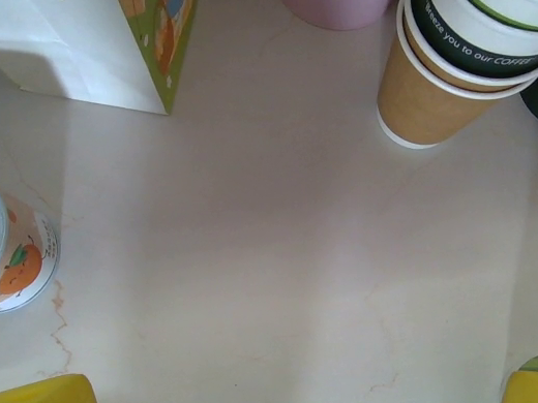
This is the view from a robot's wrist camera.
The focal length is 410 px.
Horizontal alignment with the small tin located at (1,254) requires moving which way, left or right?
Left.
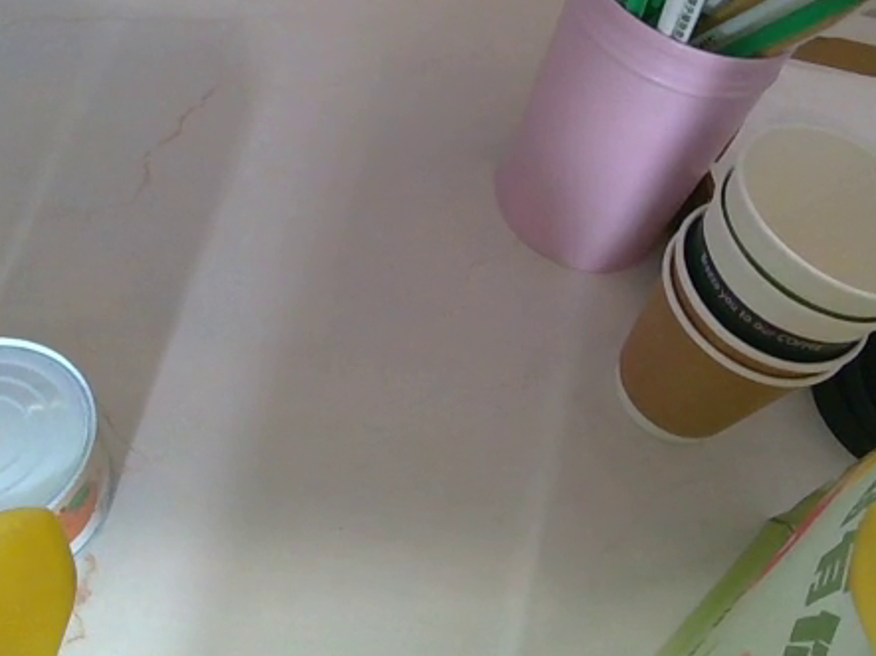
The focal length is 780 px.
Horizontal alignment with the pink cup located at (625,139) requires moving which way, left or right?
Right.
